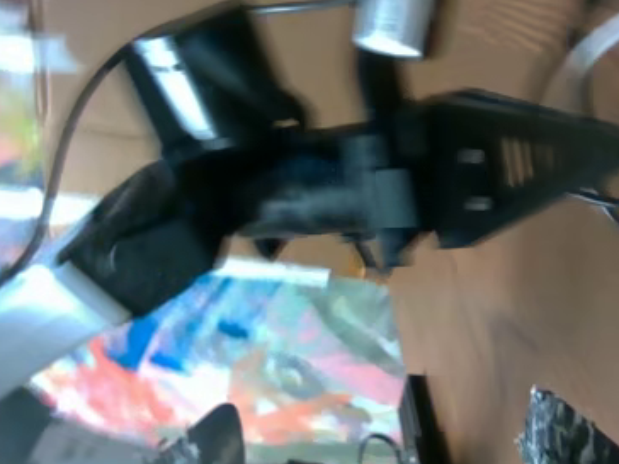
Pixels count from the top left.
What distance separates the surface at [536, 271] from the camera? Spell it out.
forty centimetres
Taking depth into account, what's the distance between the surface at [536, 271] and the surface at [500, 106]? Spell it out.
twenty-one centimetres
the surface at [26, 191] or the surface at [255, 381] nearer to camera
the surface at [26, 191]
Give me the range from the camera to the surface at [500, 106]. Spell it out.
twenty-two centimetres
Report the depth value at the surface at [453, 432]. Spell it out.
fifty-two centimetres
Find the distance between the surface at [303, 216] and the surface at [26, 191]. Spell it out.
eighty-four centimetres
